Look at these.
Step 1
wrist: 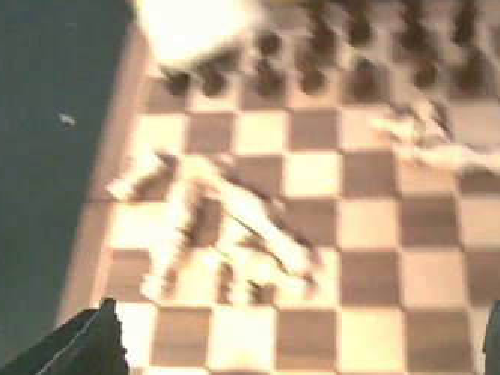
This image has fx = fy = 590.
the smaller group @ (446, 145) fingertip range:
22.5 cm
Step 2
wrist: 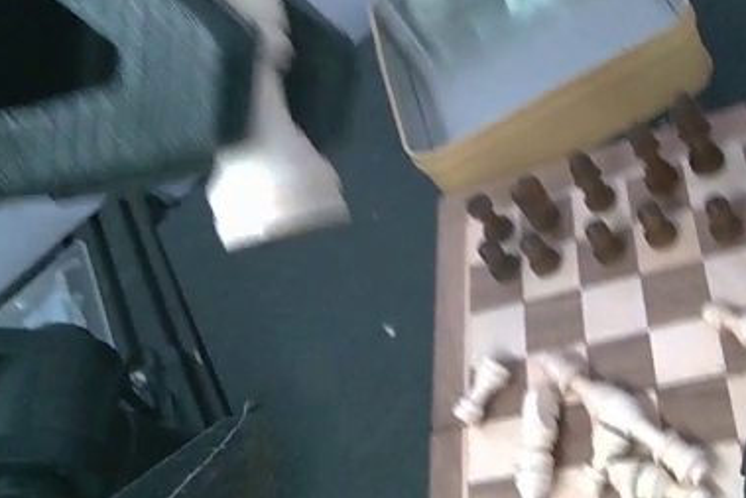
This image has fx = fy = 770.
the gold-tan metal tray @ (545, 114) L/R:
Right
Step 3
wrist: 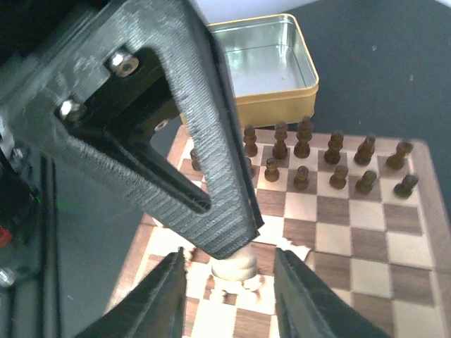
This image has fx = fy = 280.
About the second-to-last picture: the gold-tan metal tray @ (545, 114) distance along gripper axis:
33.7 cm
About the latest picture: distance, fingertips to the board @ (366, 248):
19.7 cm
